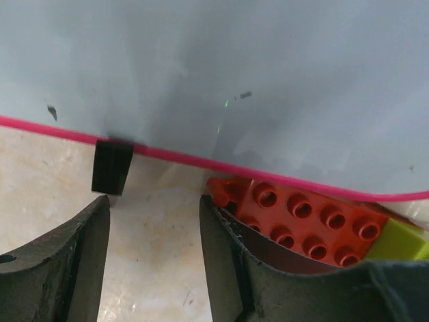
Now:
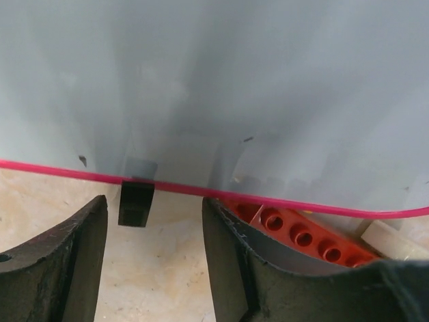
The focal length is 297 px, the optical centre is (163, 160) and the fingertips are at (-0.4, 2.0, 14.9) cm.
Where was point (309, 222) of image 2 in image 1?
[309, 191]
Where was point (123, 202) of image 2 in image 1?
[98, 163]
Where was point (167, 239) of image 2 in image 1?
[155, 207]
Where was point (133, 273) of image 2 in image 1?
[116, 241]
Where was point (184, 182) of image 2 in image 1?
[172, 147]
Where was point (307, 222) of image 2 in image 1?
[306, 192]
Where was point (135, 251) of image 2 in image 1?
[119, 218]
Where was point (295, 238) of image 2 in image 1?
[293, 209]
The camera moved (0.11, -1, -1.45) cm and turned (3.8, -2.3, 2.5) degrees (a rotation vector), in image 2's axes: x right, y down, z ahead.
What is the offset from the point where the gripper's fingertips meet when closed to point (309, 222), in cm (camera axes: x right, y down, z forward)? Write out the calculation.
Match in image 1: (309, 191)
Lens distortion: small
Corrected for the turn = (309, 191) rotated by (-3.8, 2.3, -2.5) degrees = (327, 205)
Shift in x = 327 - 309 = 18 px
Pixels from centre = 327 - 163 = 164 px
Depth = (focal length * move right - pixels from centre * move ahead) / shift = (297 * 0.11 - 164 * (-1.45)) / 18 = (32.67 - (-237.8)) / 18 = 270.47 / 18 = 15.0 cm
Right of the camera = (x - centre x) * depth / focal length = (309 - 163) * 15.0 / 297 = 7.4 cm
Down from the camera = (y - centre y) * depth / focal length = (222 - 160) * 15.0 / 297 = 3.1 cm
From the fingertips = (right, down, depth) - fingertips = (7.4, 3.1, 15.0) - (-0.4, 2.0, 14.9) = (7.8, 1.1, 0.1) cm
Between the fingers? no
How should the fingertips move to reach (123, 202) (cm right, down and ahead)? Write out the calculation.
Match in image 1: (98, 163)
Lens distortion: small
Corrected for the turn = (98, 163) rotated by (-3.8, 2.3, -2.5) degrees = (111, 185)
Shift in y = 185 - 202 = -17 px
Pixels from centre = 185 - 160 = 25 px
Depth = (focal length * move down - pixels from centre * move ahead) / shift = (297 * (-1) - 25 * (-1.45)) / (-17) = (-297 - (-36.25)) / (-17) = -260.75 / (-17) = 15.3 cm
Right of the camera = (x - centre x) * depth / focal length = (123 - 163) * 15.3 / 297 = -2.1 cm
Down from the camera = (y - centre y) * depth / focal length = (202 - 160) * 15.3 / 297 = 2.2 cm
From the fingertips = (right, down, depth) - fingertips = (-2.1, 2.2, 15.3) - (-0.4, 2.0, 14.9) = (-1.7, 0.2, 0.4) cm
Between the fingers? yes
